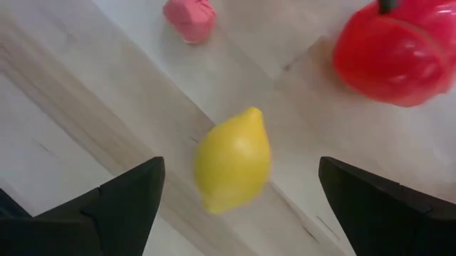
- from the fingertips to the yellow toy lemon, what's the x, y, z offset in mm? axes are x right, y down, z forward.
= (-7, -4, 12)
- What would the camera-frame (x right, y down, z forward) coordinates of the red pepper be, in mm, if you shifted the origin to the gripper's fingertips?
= (65, -50, -7)
